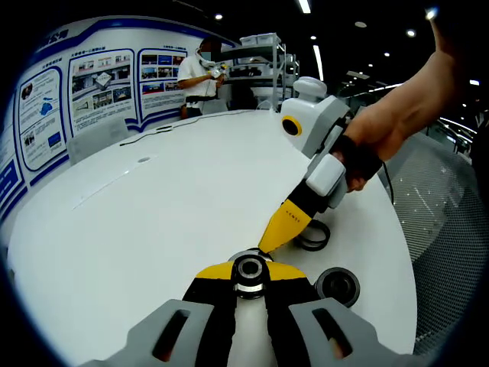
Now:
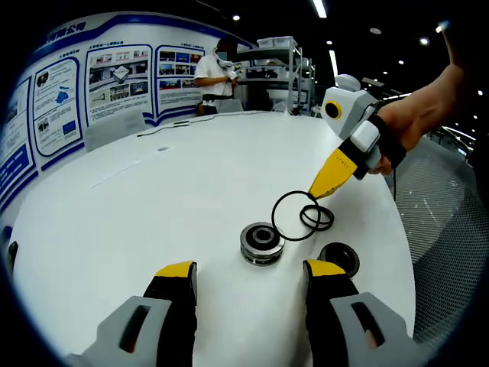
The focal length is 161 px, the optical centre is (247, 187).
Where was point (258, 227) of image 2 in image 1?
[244, 258]
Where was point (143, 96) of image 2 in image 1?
[126, 102]
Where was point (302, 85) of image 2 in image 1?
[286, 81]
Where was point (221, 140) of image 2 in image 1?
[203, 145]
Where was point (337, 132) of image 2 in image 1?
moved
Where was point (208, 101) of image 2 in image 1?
[191, 103]
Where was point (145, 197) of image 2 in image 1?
[125, 220]
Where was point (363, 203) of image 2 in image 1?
[360, 210]
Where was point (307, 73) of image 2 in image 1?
[291, 69]
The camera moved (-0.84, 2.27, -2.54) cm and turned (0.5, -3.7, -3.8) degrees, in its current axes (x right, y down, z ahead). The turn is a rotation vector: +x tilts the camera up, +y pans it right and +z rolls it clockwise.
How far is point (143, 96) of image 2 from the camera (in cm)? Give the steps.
Match in image 1: (126, 102)
Lens distortion: too large to triangulate
Depth ≈ 155.0 cm
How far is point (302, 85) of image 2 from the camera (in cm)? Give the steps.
Match in image 1: (286, 81)
Lens distortion: too large to triangulate
Depth ≈ 277.9 cm
